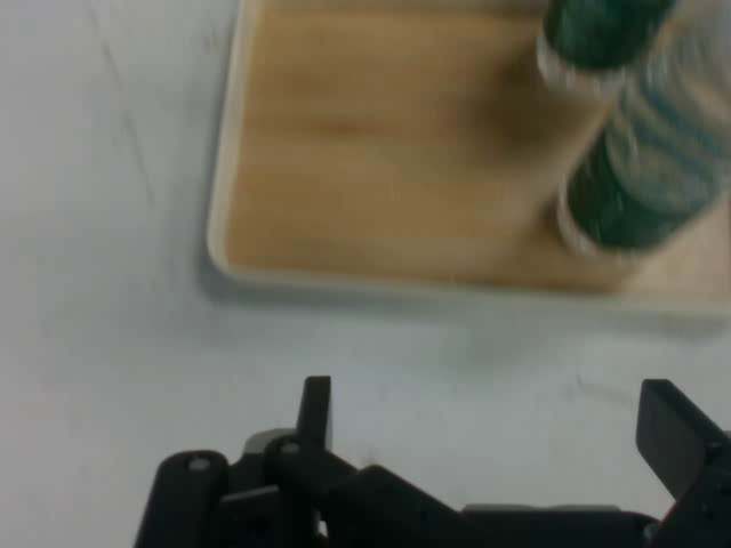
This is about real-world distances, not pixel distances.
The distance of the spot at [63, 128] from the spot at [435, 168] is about 21.6 centimeters.
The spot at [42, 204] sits 39.0 centimeters from the camera.
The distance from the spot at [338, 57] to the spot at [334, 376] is 18.7 centimeters.
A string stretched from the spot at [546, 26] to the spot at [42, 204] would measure 29.3 centimeters.
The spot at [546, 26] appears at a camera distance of 37.4 centimeters.
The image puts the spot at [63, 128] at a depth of 40.4 centimeters.
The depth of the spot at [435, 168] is 38.3 centimeters.
